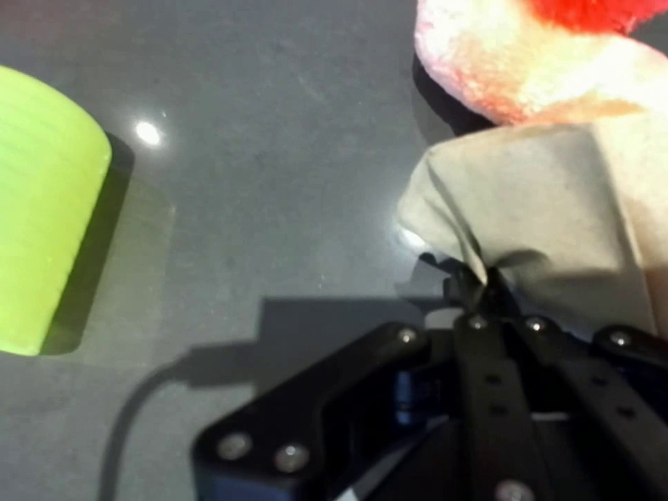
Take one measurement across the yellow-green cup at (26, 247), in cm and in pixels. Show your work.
Physical span ≈ 9.5 cm
Opposite edges: (26, 76), (26, 354)
Span in the image = 354 - 76 = 278 px
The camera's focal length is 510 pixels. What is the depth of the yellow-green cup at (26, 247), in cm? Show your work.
Distance = focal length × physical span / span in the image = 510 × 9.5 / 278 = 17.4 cm
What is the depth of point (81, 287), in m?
0.21
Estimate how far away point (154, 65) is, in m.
0.24
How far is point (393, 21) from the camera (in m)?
0.25
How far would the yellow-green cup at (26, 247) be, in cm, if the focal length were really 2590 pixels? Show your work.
Distance = focal length × physical span / span in the image = 2590 × 9.5 / 278 = 88.5 cm
